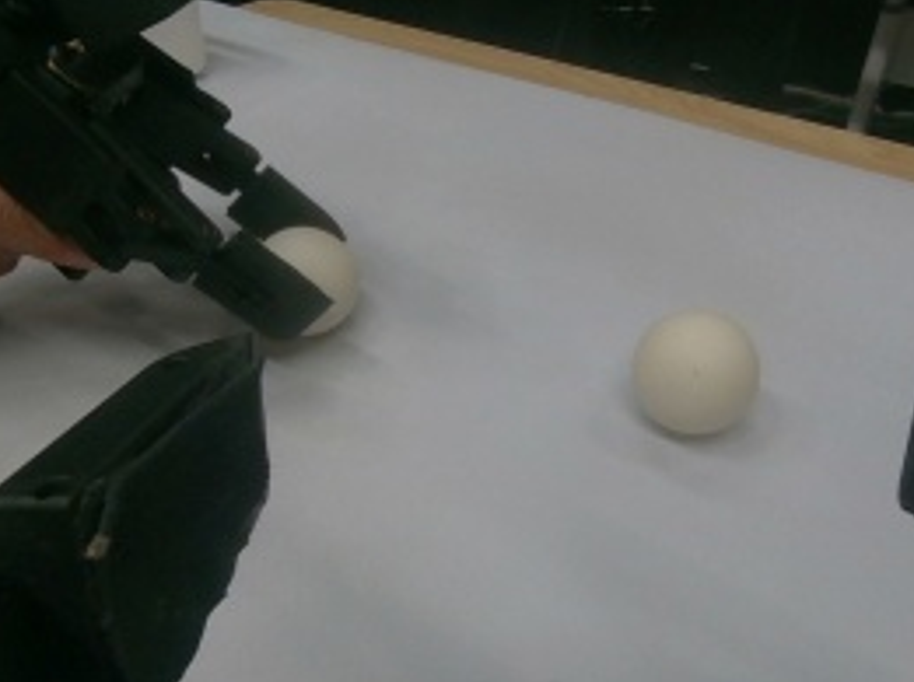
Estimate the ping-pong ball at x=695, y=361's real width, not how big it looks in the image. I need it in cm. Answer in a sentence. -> The span of the ping-pong ball at x=695, y=361 from edge to edge is 3.7 cm.
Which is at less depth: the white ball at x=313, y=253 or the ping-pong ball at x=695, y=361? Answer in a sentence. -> Between the white ball at x=313, y=253 and the ping-pong ball at x=695, y=361, the lens is nearest to the ping-pong ball.
